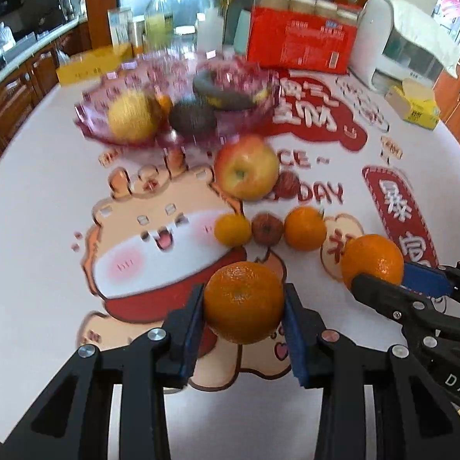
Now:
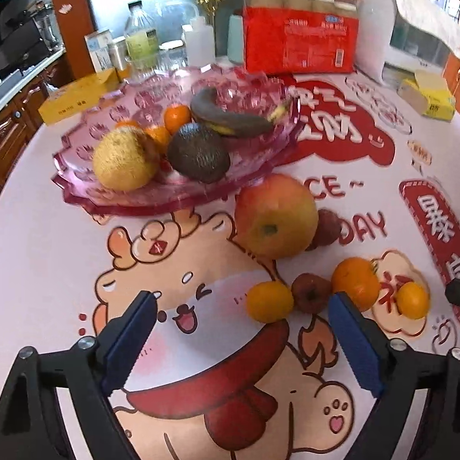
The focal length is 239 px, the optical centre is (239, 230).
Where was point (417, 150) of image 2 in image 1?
[388, 145]
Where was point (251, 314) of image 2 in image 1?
[216, 237]
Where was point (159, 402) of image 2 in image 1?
[129, 308]
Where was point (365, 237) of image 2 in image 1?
[323, 200]
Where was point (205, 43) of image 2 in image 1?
[215, 32]
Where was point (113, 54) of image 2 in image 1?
[131, 31]
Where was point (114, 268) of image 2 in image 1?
[112, 199]
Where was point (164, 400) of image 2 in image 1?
[134, 306]
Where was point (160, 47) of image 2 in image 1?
[175, 30]
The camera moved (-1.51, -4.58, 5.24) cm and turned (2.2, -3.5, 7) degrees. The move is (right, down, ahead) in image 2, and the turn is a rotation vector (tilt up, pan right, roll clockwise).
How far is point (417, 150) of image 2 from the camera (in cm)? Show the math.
In image 1: (388, 145)
Lens distortion: too large to triangulate
Depth ≈ 30.3 cm
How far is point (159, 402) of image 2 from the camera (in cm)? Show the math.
In image 1: (129, 308)
Lens distortion: too large to triangulate
Depth ≈ 14.5 cm
